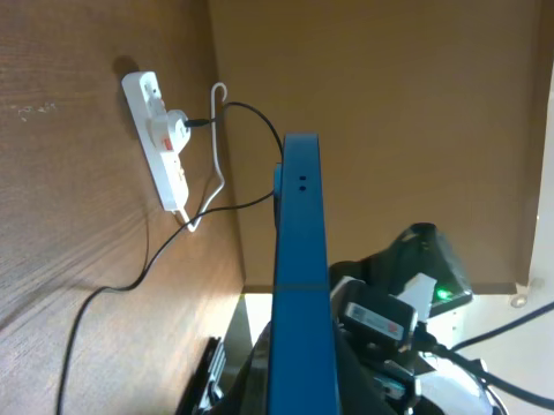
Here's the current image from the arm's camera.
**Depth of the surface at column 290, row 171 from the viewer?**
120 mm

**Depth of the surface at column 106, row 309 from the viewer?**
436 mm

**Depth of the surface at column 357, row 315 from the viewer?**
193 mm

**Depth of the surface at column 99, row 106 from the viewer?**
447 mm

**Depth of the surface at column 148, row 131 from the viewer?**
525 mm

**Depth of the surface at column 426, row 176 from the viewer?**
915 mm

